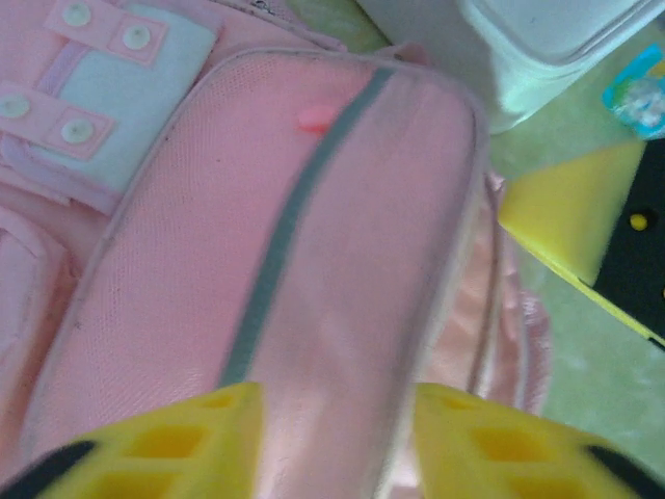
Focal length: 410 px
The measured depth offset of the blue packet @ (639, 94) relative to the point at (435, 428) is 31.4cm.
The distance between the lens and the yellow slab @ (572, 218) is 9.9cm.
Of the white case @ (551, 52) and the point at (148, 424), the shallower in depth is the point at (148, 424).
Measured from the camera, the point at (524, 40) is 27.7cm away.
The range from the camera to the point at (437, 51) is 32.6cm.
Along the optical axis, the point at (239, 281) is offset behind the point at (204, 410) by 11.1cm.
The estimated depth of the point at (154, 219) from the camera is 18.7cm.
